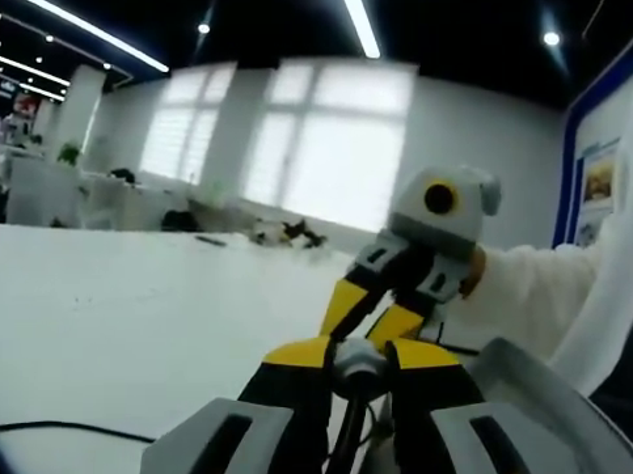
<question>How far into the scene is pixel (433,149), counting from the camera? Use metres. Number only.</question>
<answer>2.344</answer>
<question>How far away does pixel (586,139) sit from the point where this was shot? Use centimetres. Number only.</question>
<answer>133.1</answer>
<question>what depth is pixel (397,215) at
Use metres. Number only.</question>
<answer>0.218</answer>
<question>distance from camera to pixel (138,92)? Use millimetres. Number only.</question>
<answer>3845</answer>
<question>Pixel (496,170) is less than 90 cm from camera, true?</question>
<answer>no</answer>
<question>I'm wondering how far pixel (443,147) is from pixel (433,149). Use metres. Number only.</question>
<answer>0.106</answer>
